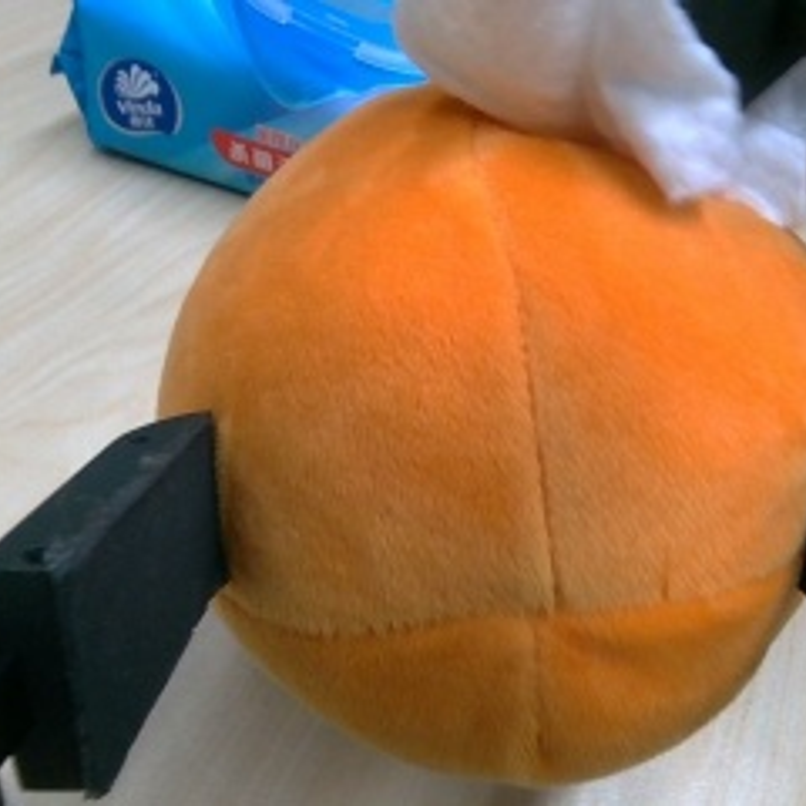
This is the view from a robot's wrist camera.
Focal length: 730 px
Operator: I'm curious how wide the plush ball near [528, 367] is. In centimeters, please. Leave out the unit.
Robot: 8.2
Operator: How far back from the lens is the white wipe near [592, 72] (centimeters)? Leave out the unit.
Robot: 9.0
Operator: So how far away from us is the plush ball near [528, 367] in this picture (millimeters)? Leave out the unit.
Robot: 73
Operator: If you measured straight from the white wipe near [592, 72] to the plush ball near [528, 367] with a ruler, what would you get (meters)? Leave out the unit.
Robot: 0.042
